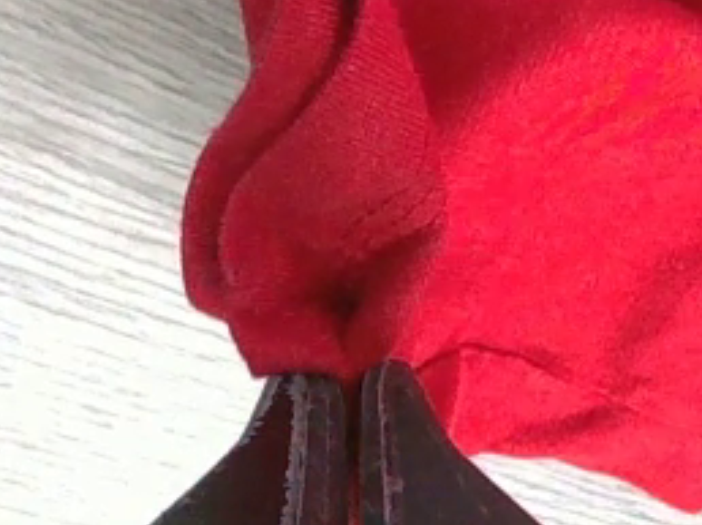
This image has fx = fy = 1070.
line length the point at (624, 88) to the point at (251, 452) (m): 0.12
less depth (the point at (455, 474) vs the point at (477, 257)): point at (455, 474)
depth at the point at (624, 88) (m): 0.19
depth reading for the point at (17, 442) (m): 0.22
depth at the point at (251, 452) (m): 0.10
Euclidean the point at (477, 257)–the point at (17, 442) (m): 0.10
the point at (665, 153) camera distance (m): 0.20
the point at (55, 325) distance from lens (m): 0.20
